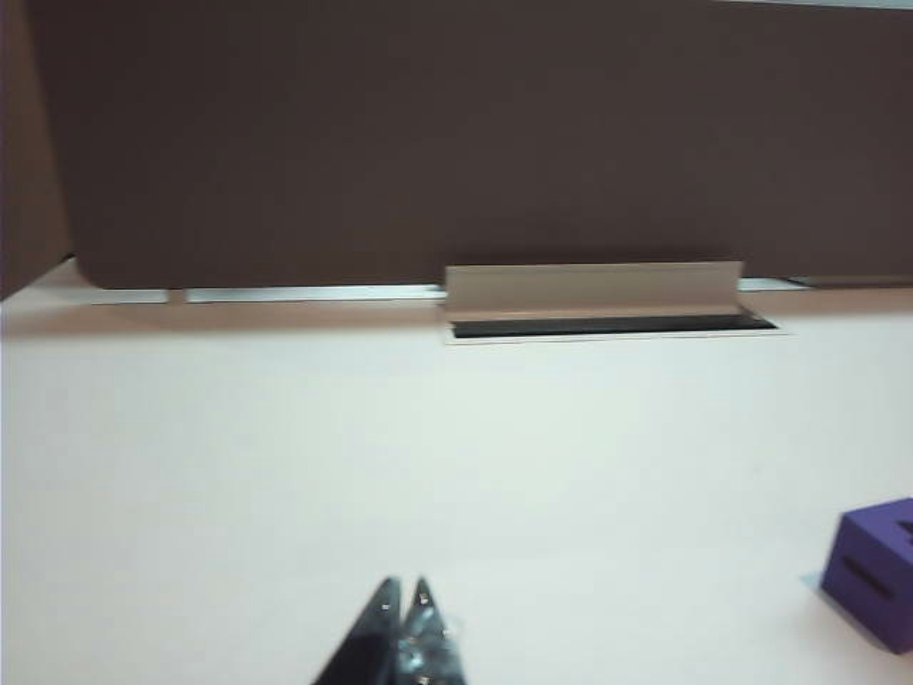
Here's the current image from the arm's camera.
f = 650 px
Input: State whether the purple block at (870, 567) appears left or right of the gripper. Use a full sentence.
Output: For alignment with the purple block at (870, 567), the direction of travel is right.
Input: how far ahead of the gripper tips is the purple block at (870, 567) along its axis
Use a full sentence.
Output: The along-axis distance from the fingertips to the purple block at (870, 567) works out to 6.7 inches.
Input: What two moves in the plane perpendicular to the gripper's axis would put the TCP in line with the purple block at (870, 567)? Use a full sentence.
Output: To line the gripper up with the purple block at (870, 567) in its own frame, it should move 8.3 inches right and 7.0 inches down.
